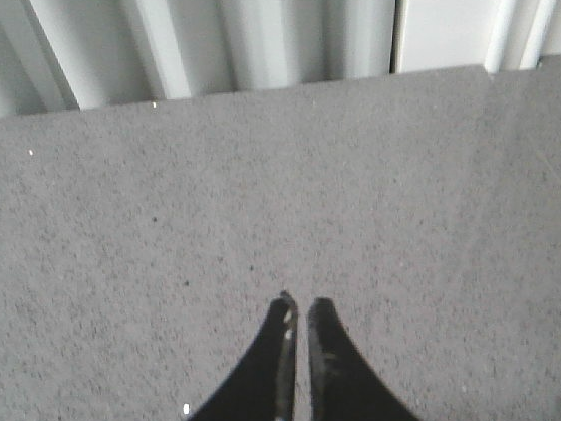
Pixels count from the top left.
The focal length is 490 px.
What's the z-distance of point (88,298) from the camera?
Answer:
Around 454mm.
How far from the camera would you say point (14,152) is?
Answer:
The depth is 604mm.
Need to know if point (537,26) is further from the camera than point (44,363).
Answer:
Yes
